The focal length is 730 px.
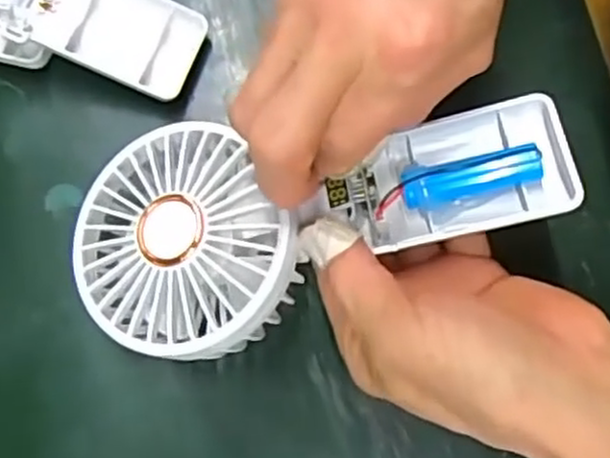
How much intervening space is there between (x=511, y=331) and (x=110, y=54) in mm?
202

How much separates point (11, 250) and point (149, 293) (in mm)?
89

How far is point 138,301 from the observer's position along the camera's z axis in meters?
0.264

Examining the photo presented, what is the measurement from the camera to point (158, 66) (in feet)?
1.044

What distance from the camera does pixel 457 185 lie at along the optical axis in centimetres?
26.5

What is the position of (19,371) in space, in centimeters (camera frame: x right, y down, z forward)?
(-11.9, 5.9, 30.5)

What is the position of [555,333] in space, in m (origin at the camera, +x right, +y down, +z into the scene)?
(0.077, 0.032, 0.230)

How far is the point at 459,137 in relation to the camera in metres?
0.269

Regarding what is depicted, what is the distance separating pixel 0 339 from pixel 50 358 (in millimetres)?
23

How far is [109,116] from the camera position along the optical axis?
0.329 m

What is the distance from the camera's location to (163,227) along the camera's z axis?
0.867 feet

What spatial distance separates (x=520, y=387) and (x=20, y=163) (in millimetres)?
230

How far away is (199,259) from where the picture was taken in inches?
10.26

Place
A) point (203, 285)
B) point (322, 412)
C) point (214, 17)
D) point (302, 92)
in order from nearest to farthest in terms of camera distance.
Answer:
point (302, 92) < point (203, 285) < point (322, 412) < point (214, 17)

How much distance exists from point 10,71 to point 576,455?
0.901ft

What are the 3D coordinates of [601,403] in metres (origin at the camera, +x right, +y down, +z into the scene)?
(0.086, 0.050, 0.218)

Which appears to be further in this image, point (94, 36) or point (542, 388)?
point (94, 36)

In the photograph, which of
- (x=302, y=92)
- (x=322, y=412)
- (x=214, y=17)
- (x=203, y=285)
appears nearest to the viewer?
(x=302, y=92)

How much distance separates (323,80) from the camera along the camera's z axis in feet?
0.697

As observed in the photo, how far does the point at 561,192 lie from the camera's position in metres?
0.255

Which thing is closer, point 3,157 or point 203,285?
point 203,285

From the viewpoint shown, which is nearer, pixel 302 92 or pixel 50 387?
pixel 302 92

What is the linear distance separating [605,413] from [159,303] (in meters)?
0.148
